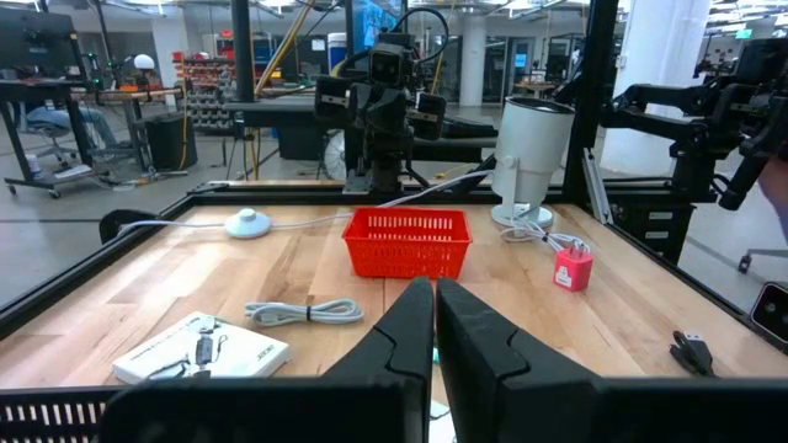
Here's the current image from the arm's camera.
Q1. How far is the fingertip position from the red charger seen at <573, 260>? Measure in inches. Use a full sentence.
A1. The gap between the jaw tips and the red charger seen at <573, 260> is about 16.6 inches.

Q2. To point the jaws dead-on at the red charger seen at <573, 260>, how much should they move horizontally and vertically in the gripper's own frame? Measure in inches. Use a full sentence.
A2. Move the gripper 7.9 inches to the right and 5.8 inches down.

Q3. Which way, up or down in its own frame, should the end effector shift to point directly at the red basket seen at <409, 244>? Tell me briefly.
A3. Shift down.

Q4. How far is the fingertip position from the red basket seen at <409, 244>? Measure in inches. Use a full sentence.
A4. The gap between the jaw tips and the red basket seen at <409, 244> is about 15.0 inches.

